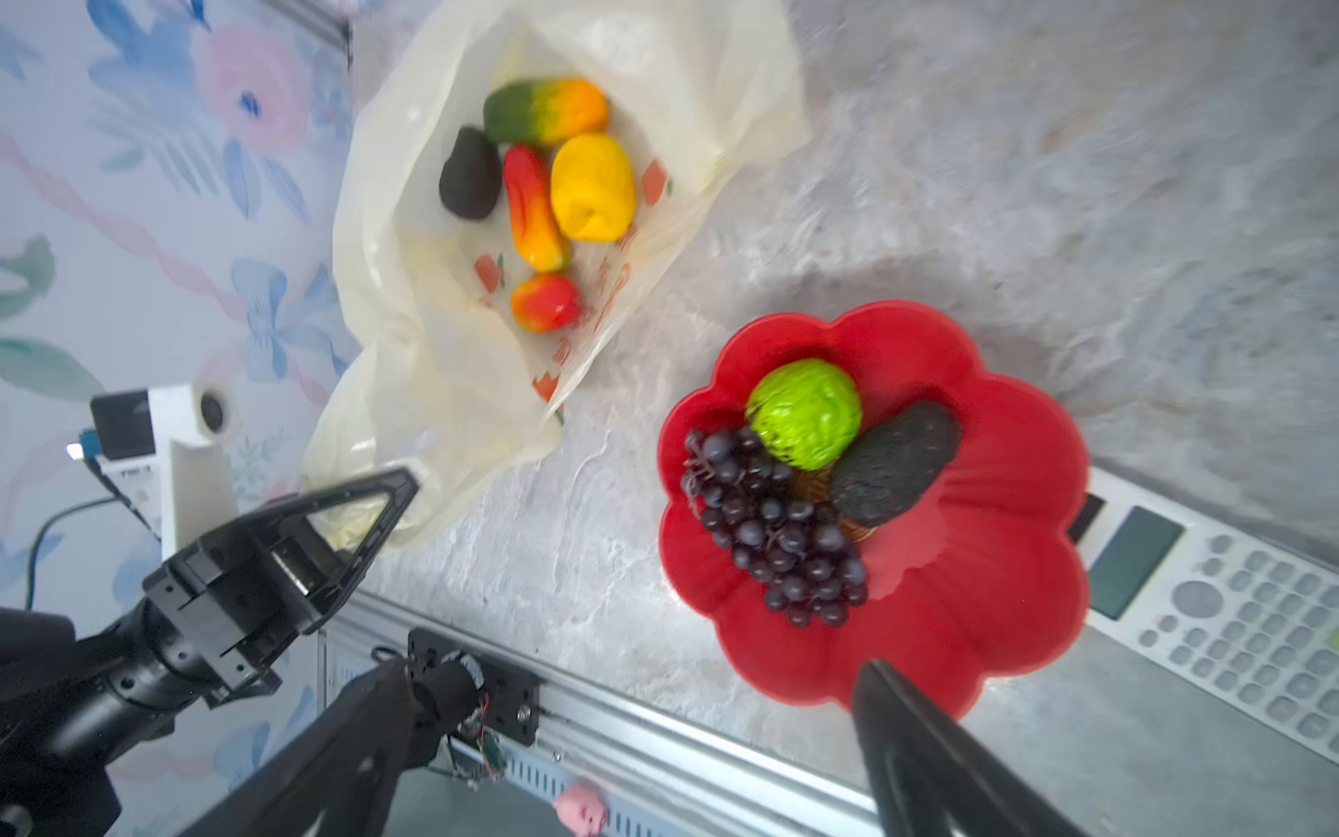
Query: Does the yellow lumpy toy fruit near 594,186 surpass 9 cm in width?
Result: no
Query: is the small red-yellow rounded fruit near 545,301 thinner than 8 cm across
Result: yes
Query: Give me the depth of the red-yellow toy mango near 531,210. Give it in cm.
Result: 42.8 cm.
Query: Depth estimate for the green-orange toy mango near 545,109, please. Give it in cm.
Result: Estimated at 41.8 cm.
